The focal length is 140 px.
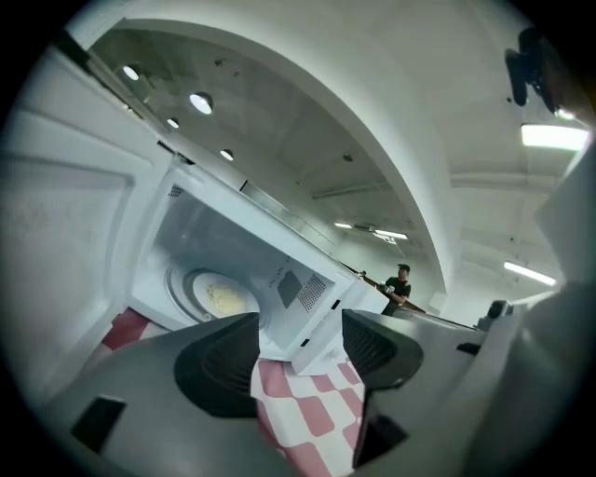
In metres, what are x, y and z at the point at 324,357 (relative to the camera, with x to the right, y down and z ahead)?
(0.049, 0.231, 0.236)

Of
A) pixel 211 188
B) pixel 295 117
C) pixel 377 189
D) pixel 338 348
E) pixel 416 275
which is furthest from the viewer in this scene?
pixel 416 275

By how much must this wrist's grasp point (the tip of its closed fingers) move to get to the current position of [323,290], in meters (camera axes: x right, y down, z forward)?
(0.036, 0.035, 0.143)

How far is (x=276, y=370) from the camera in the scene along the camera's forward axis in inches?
9.22

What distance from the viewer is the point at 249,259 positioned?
433 mm

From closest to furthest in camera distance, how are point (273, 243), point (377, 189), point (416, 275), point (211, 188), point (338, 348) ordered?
1. point (211, 188)
2. point (273, 243)
3. point (338, 348)
4. point (377, 189)
5. point (416, 275)

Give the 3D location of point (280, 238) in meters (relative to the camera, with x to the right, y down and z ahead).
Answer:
(-0.025, -0.005, 0.181)

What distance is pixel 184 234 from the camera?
11.91 inches

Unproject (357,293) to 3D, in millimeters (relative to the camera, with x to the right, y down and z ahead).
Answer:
(105, 93, 242)

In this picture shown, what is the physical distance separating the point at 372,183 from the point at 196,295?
3.991 meters

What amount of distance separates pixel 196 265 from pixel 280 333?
0.266 m

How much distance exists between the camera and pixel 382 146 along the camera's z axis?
103.9cm

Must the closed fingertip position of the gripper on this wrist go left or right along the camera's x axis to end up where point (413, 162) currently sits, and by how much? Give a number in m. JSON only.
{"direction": "right", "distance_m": 1.295}

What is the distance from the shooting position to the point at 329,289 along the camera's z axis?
0.243 metres

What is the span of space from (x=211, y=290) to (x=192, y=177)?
224mm

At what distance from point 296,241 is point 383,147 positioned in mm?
1447

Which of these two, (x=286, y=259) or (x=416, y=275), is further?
(x=416, y=275)

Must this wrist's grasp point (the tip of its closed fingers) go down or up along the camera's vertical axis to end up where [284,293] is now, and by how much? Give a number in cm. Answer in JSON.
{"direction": "down", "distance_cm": 7.9}

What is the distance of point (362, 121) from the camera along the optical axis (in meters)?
0.926

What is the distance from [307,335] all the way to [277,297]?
6.03 inches

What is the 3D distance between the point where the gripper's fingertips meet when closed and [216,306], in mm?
212

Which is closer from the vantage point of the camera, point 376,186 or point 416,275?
point 376,186

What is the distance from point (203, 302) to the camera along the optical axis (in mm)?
213

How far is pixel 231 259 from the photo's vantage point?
0.414 metres

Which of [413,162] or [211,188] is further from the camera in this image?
[413,162]

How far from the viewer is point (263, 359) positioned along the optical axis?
0.245 m

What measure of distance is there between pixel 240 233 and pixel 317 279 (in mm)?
266
